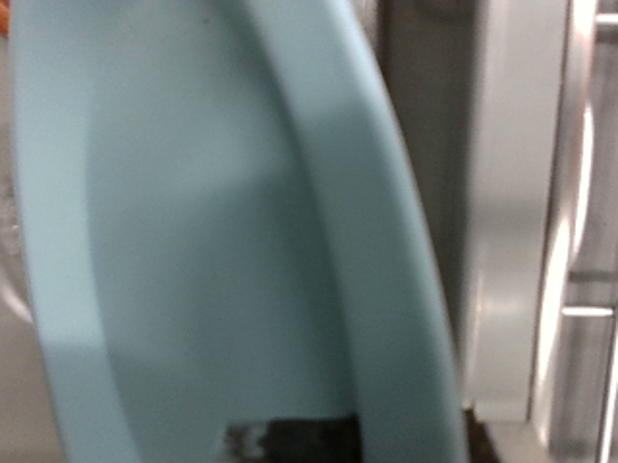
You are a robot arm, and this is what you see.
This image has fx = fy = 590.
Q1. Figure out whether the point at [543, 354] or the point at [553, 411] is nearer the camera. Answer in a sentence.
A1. The point at [543, 354] is closer to the camera.

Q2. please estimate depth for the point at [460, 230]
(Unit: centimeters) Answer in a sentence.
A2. The depth is 11.5 centimeters.

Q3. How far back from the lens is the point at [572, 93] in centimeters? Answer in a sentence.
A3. That's 10.9 centimeters.

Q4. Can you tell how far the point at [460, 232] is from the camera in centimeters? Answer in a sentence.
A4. It's 11.5 centimeters away.

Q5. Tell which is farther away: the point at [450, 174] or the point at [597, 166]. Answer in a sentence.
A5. The farther one is the point at [597, 166].

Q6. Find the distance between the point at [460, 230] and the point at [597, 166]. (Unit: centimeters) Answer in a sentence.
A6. That's roughly 11.1 centimeters.

